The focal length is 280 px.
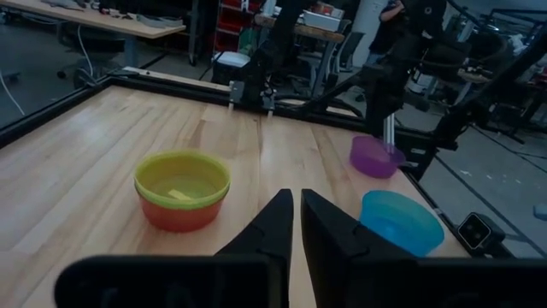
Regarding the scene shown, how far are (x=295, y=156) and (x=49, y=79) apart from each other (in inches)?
123.78

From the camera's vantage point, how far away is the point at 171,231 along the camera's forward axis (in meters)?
0.337

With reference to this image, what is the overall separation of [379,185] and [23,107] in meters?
2.727

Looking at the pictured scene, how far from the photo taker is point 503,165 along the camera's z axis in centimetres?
326.7

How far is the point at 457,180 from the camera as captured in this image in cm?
263.8

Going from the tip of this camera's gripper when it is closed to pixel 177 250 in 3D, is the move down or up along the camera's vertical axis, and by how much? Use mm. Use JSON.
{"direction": "down", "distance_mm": 88}

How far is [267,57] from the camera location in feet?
2.251

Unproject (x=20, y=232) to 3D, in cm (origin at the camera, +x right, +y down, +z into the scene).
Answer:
(-26.9, 8.0, 28.9)

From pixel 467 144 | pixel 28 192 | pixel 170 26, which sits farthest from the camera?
pixel 467 144

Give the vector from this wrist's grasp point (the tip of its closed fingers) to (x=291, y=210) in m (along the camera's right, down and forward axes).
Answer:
(-0.005, -0.003, -0.025)

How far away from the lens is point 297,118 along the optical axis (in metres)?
0.780

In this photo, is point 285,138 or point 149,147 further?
point 285,138

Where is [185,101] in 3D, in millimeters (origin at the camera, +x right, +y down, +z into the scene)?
(-232, -141, 709)

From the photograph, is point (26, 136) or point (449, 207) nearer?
point (26, 136)

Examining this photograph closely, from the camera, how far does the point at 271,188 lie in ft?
1.519

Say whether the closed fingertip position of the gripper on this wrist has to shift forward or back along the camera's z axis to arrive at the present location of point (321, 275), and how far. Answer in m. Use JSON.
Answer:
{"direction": "back", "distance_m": 0.031}

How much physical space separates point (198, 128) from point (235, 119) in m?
0.116

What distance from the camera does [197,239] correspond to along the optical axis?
13.23 inches

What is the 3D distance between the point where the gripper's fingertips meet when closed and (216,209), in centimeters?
26.0

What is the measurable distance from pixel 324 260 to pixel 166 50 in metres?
4.764

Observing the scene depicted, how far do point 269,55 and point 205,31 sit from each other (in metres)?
4.119

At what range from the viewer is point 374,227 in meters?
0.431

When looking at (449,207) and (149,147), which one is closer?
(149,147)

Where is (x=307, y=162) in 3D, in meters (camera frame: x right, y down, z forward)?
(0.066, 0.013, 0.571)

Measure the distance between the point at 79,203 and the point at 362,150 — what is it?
0.513 meters

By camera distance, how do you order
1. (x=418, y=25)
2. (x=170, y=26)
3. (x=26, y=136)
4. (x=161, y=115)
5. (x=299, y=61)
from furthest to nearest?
(x=299, y=61), (x=170, y=26), (x=161, y=115), (x=418, y=25), (x=26, y=136)

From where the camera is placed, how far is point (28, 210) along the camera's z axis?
0.314 metres
